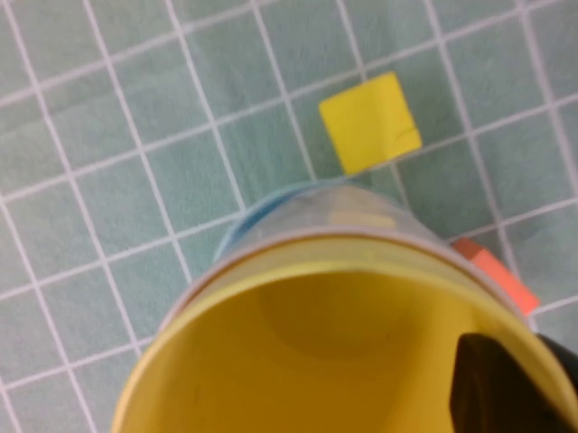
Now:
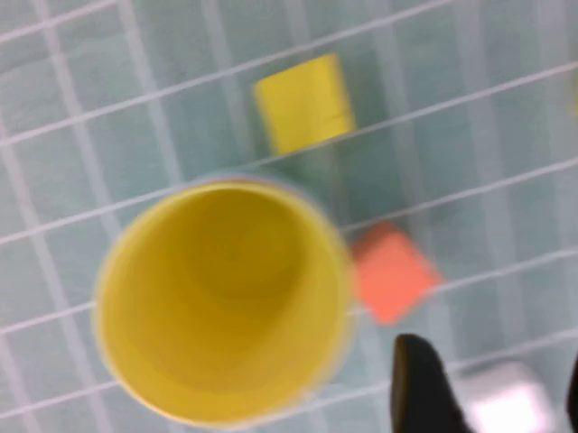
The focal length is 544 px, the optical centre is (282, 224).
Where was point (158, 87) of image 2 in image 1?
[220, 114]
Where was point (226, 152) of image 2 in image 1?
[290, 175]
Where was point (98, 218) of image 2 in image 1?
[166, 248]
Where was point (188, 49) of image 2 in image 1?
[248, 72]
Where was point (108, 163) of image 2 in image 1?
[173, 193]
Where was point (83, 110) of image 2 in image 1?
[147, 141]
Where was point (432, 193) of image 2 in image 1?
[516, 207]
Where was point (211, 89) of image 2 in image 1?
[273, 112]
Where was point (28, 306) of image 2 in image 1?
[101, 338]
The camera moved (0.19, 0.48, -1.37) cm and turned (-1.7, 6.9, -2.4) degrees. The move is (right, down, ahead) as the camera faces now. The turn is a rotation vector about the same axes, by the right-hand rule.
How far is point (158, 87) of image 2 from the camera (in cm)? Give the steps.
Same point in image 1: (220, 114)
Lens distortion: small
Corrected for the turn = (220, 114) rotated by (1.7, -6.9, 2.4) degrees = (157, 91)
Disparity in y = 91 - 87 = 4 px, too small to triangulate
Estimated depth ~ 30.1 cm
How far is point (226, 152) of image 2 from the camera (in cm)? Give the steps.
Same point in image 1: (290, 175)
Lens distortion: small
Corrected for the turn = (290, 175) rotated by (1.7, -6.9, 2.4) degrees = (227, 157)
Disparity in y = 157 - 152 = 5 px, too small to triangulate
Estimated depth ~ 30.9 cm
